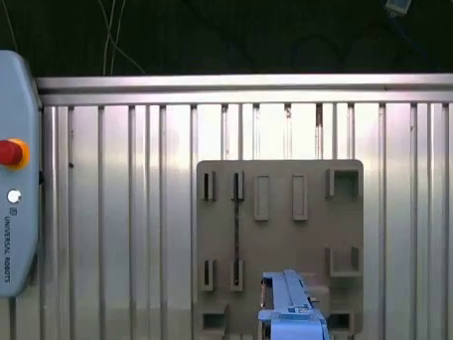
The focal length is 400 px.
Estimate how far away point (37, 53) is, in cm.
136.5
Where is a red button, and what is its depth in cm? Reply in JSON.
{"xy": [6, 151], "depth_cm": 44.5}
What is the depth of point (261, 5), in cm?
133.2
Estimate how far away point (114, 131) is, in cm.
50.3
